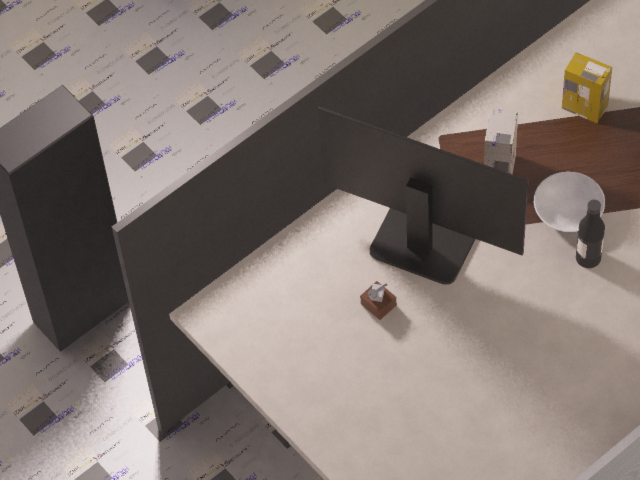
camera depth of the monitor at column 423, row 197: 5.2 m
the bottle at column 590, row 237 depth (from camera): 5.2 m
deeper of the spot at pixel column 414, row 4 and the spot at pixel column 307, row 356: the spot at pixel column 414, row 4
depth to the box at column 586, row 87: 5.5 m
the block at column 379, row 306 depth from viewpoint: 5.3 m
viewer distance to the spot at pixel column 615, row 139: 5.5 m
